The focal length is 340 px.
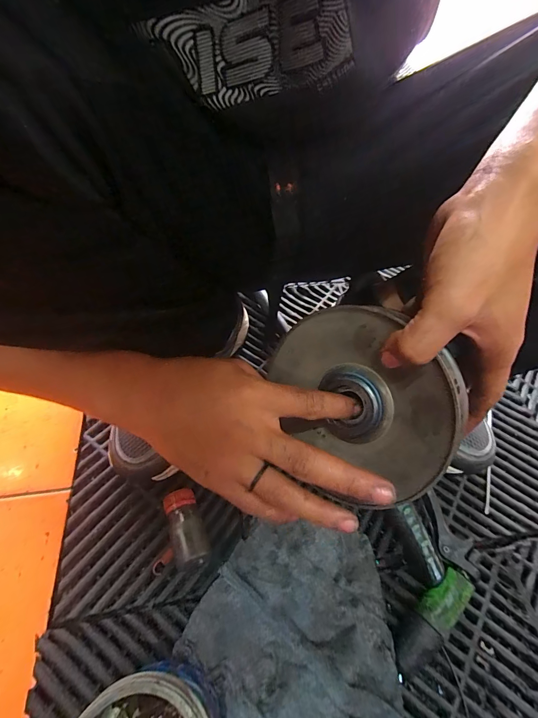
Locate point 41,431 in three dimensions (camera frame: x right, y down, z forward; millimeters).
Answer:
(-274, 87, 404)

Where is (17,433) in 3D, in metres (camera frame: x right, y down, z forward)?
(-0.301, 0.090, 0.403)

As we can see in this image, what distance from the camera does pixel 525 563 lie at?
35.8 centimetres

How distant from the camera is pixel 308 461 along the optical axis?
0.618 ft

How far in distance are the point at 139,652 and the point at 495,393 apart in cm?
36.9

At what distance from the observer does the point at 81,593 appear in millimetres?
317

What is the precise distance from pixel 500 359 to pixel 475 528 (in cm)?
27.5

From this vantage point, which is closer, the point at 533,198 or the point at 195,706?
the point at 533,198

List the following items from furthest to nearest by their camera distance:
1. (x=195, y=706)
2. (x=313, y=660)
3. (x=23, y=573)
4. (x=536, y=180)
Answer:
1. (x=23, y=573)
2. (x=313, y=660)
3. (x=195, y=706)
4. (x=536, y=180)

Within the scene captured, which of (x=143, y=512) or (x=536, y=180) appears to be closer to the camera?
(x=536, y=180)

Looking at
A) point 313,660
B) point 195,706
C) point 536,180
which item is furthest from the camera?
point 313,660

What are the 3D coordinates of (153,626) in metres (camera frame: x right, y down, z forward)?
(-0.108, 0.250, 0.314)

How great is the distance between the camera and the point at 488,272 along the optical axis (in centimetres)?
16.7

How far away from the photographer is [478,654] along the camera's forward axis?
314 mm

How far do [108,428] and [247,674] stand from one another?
0.287 m

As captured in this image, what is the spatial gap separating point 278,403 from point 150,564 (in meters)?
0.253

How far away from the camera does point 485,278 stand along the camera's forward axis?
0.168 metres

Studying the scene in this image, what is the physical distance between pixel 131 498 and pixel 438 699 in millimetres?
344

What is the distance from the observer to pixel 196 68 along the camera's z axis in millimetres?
161

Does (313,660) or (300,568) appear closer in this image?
(313,660)

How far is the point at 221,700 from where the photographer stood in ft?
0.913

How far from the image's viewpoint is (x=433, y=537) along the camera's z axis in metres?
0.339

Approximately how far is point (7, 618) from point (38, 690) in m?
0.067
